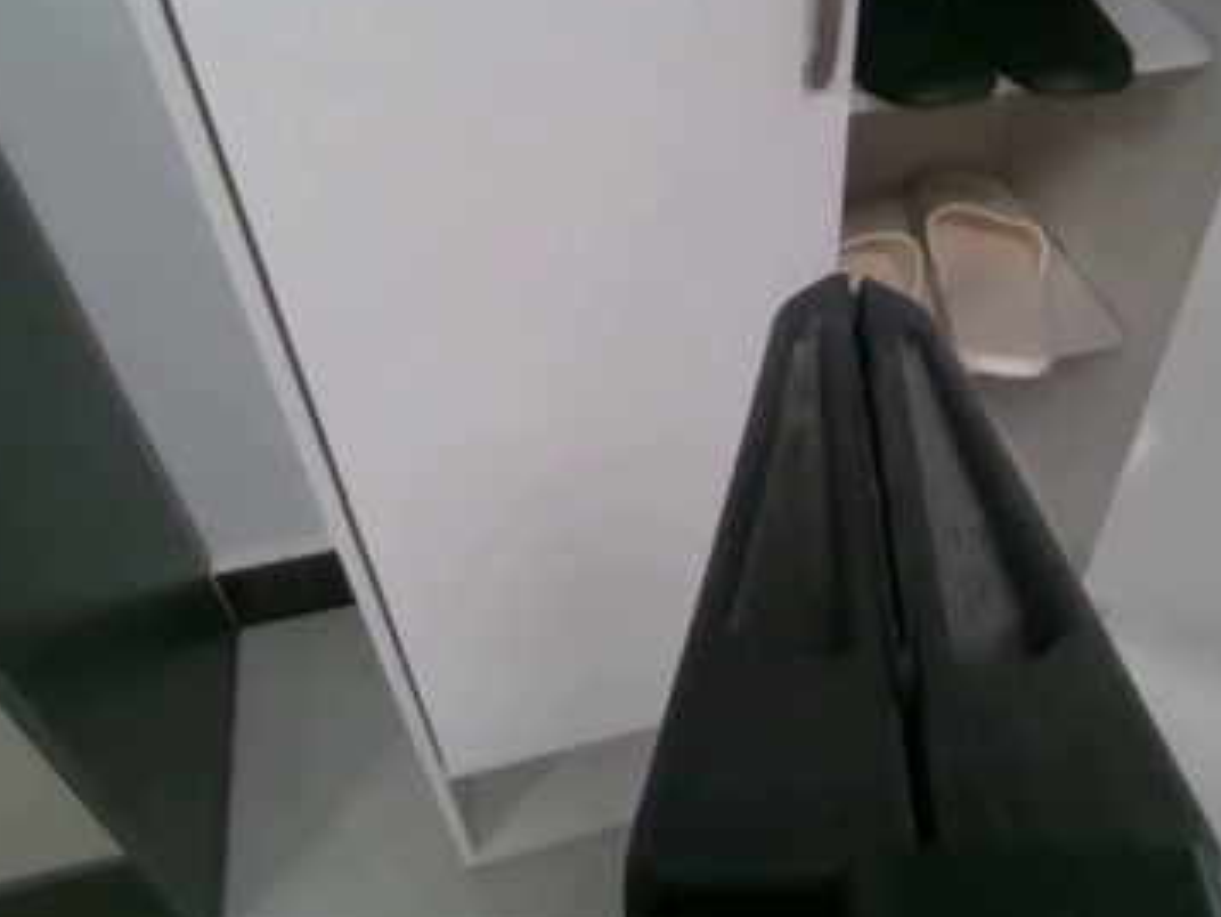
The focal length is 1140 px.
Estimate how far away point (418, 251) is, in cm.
44.8
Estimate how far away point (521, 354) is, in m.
0.502
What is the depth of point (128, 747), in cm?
70.5
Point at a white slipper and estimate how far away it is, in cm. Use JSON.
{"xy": [983, 234], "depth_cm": 78.2}
